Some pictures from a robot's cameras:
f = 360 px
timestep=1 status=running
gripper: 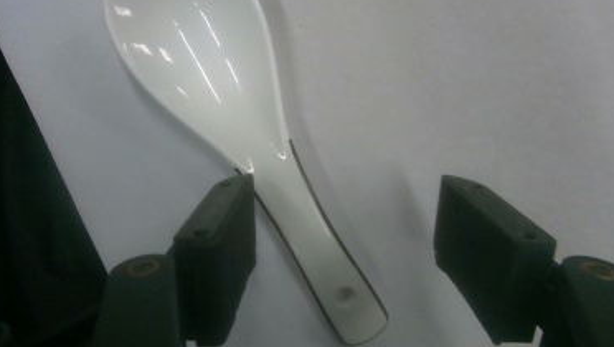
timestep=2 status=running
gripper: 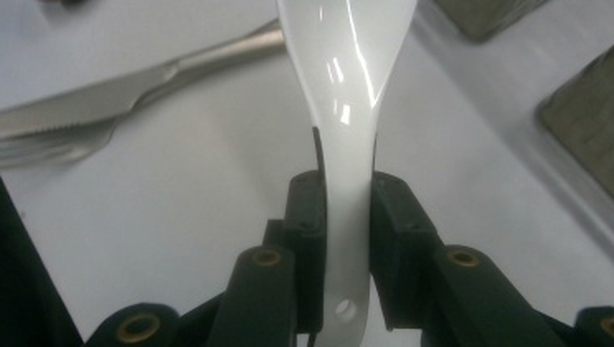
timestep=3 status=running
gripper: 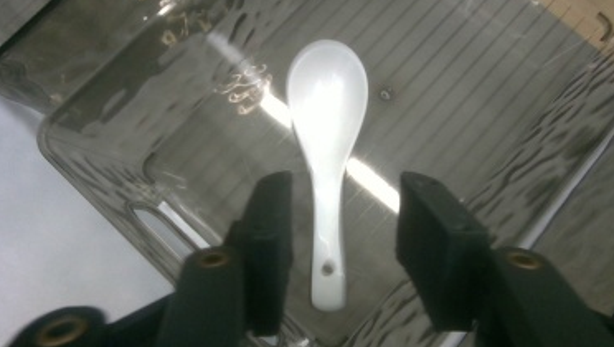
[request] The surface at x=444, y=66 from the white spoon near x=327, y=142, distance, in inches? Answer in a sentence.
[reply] I'd say 3.3 inches.
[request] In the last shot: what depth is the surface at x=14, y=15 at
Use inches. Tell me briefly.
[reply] 8.4 inches, roughly.
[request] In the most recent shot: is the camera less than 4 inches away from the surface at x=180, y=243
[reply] no
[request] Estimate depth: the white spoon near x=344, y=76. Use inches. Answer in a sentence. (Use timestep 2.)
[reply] It's roughly 3.3 inches from the lens.
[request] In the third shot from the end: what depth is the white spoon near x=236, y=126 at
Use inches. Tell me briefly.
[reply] 4.2 inches or so.
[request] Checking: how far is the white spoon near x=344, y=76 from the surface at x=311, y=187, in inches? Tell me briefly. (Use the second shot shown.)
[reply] Estimated: 1.1 inches.
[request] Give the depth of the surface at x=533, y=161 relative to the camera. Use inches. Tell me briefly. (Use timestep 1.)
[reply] 4.7 inches.
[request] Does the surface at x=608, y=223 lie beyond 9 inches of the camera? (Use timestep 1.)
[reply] no
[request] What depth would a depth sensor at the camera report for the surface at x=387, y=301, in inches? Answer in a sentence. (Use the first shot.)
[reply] The depth is 4.7 inches.
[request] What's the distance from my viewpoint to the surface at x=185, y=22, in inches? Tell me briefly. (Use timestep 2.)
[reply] Roughly 8.7 inches from the viewpoint.
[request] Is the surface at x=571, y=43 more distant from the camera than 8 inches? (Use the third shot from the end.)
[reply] no
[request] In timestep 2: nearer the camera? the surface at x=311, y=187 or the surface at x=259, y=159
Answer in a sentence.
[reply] The surface at x=311, y=187 is nearer.
